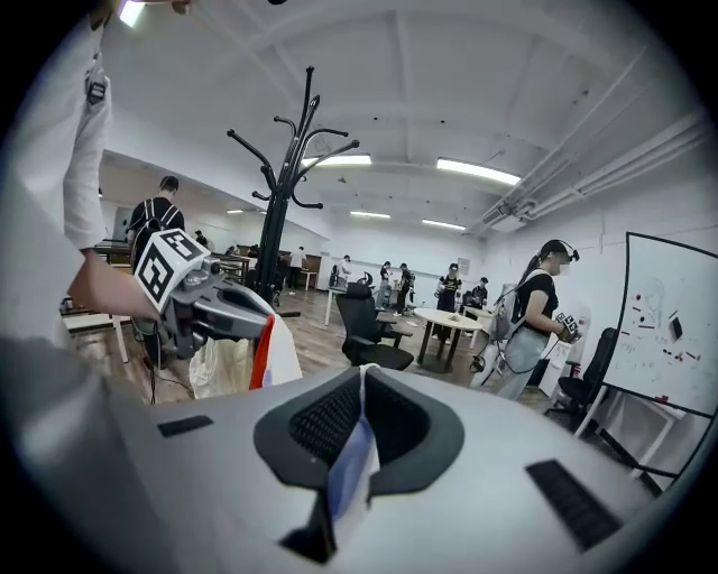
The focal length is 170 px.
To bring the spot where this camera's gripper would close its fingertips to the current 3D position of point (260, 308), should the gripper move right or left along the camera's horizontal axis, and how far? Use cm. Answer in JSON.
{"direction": "left", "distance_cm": 14.7}

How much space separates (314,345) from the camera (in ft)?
7.666

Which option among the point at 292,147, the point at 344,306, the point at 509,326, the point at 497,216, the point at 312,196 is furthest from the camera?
the point at 312,196

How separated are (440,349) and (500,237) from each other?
3964mm

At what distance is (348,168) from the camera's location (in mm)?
3425

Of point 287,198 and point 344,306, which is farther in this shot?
point 344,306

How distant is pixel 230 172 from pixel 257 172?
2.239 ft

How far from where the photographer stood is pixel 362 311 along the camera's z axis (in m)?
1.827

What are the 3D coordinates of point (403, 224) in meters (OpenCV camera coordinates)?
(1.225, -2.015, 5.267)

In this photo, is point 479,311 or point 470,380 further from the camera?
point 479,311

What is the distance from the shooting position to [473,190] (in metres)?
3.085

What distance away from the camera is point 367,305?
75.10 inches

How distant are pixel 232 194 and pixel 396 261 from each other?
4688mm

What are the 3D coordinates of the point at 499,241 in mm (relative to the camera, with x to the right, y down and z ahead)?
(3911, -1321, 4122)

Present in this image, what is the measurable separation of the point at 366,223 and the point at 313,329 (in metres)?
3.948

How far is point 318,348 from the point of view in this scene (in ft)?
7.540

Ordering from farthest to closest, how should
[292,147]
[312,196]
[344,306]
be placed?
[312,196], [344,306], [292,147]

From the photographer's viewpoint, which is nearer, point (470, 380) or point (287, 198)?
point (287, 198)

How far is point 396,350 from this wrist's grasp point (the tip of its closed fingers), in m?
1.671

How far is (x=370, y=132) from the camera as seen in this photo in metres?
2.373

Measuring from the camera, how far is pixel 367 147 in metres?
2.754

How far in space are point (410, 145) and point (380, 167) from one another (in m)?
0.860

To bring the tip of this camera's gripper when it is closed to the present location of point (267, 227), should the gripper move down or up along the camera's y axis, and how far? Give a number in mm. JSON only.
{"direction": "up", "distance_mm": 217}

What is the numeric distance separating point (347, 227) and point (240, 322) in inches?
229.96

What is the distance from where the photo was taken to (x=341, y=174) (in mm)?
3675

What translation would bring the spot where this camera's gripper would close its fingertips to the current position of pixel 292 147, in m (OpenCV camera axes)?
(-0.210, -0.466, 0.291)

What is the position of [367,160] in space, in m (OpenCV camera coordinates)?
(0.027, -1.852, 2.163)
